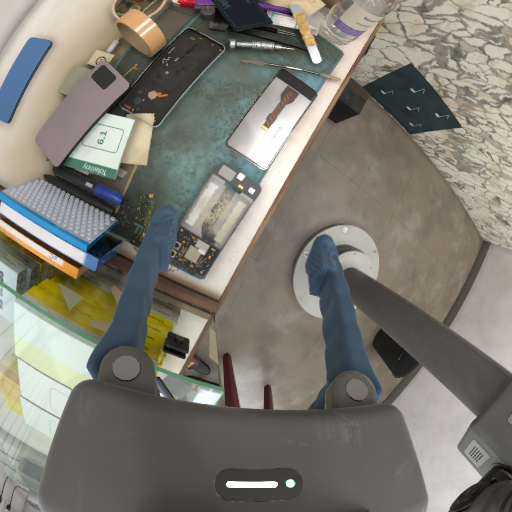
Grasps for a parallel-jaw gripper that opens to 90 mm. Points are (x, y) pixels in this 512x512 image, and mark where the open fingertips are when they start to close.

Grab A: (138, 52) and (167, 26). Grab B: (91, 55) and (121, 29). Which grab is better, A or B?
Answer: A

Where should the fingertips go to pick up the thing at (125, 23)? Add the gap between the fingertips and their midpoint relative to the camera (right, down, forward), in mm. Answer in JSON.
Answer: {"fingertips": [[121, 48], [159, 15]], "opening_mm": 71, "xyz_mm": [-154, -301, 202]}

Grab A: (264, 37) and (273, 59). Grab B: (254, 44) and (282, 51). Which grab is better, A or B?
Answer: A

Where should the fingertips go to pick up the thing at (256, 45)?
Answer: [[257, 39], [258, 56]]

